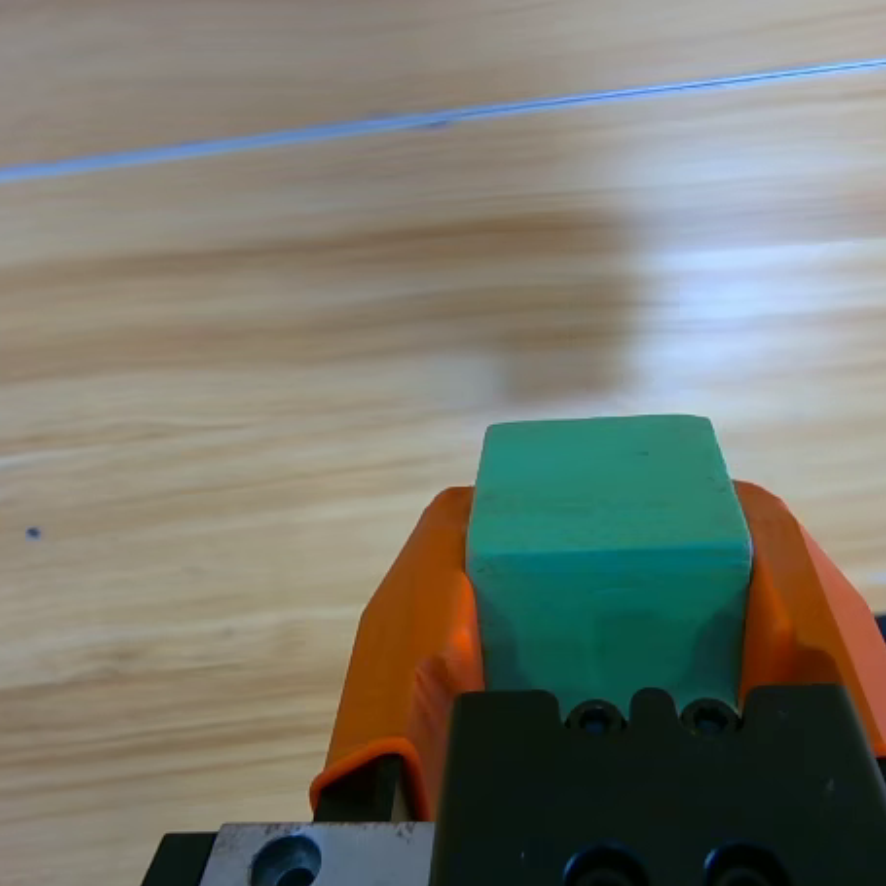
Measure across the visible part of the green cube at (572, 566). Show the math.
Real size ≈ 4.0 cm
Edges: (468, 571), (750, 558)
Apparent size = √((750 - 468)² + (571 - 558)²) = 282 px
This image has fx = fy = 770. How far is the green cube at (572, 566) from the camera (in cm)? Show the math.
Distance from the camera = focal length · real size / apparent size = 770 · 4.0 / 282 = 10.9 cm
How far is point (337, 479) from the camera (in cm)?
20.4
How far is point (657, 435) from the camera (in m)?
0.133
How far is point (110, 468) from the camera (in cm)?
19.9
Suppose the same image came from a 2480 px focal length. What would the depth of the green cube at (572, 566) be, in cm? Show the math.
Distance from the camera = focal length · real size / apparent size = 2480 · 4.0 / 282 = 35.2 cm
